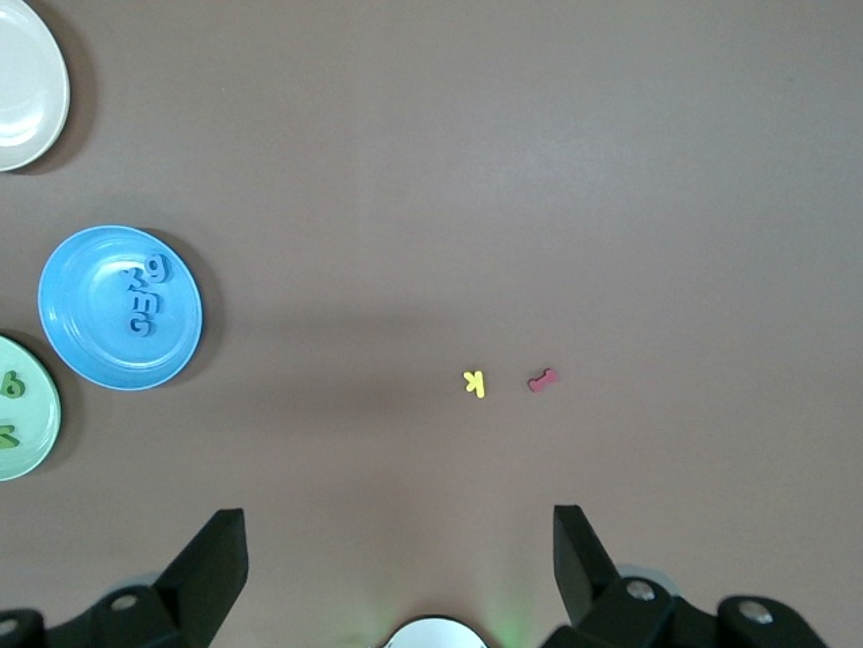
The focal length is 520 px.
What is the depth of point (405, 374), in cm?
64.1
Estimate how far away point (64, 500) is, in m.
0.696
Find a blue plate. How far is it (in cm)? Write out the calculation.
Position in the image: (81, 289)
Edge pixels: (38, 308), (202, 308)
Apparent span = 202 − 38 = 164 px
Physical span ≈ 19.5 cm
Depth = focal length × physical span ÷ apparent span = 520 × 19.5 ÷ 164 = 61.8 cm
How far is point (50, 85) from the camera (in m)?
0.584
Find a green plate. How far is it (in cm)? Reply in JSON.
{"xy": [24, 420], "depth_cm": 66.1}
